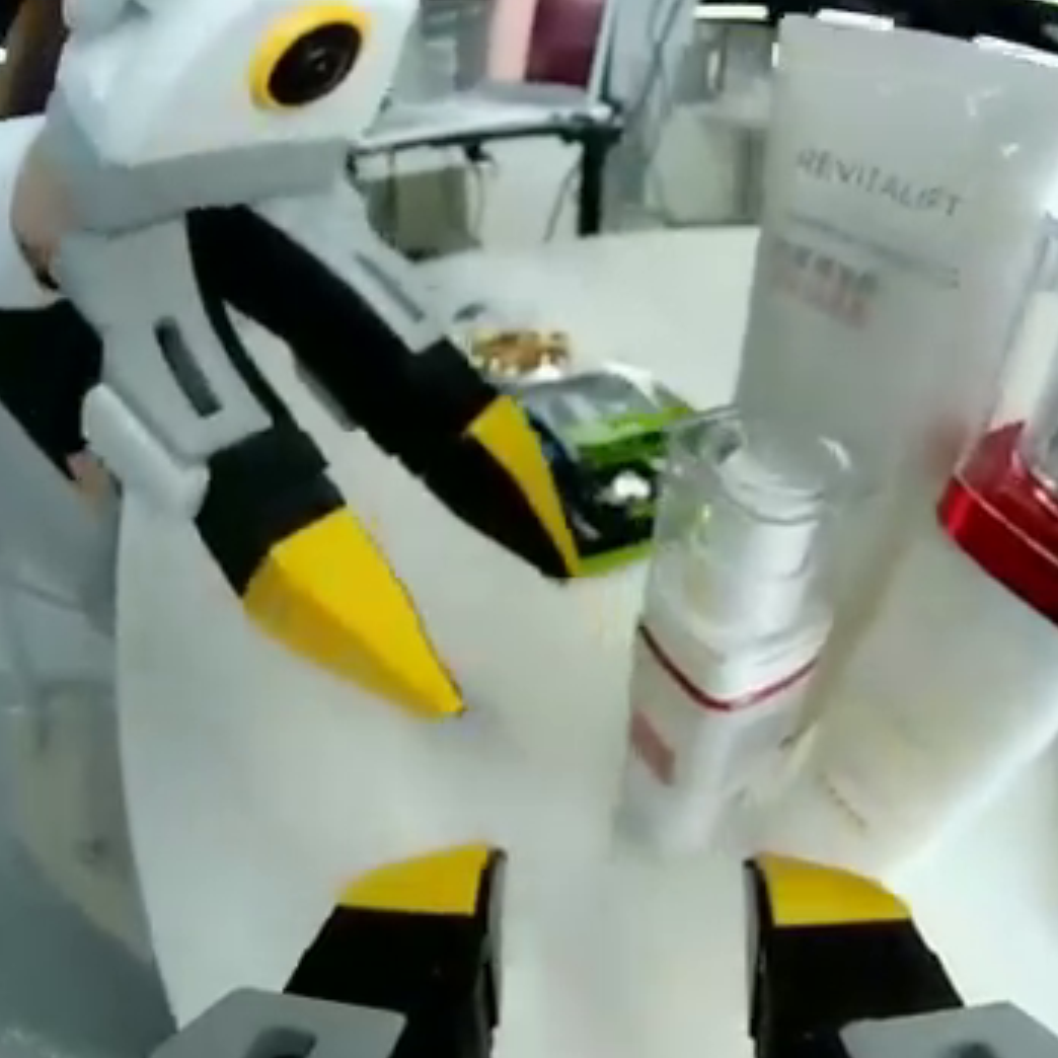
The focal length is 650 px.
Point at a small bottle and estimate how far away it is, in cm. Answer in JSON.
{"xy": [734, 621], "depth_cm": 10.0}
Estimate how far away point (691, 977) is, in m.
0.140
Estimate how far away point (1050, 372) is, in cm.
7.3
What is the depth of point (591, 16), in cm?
48.4
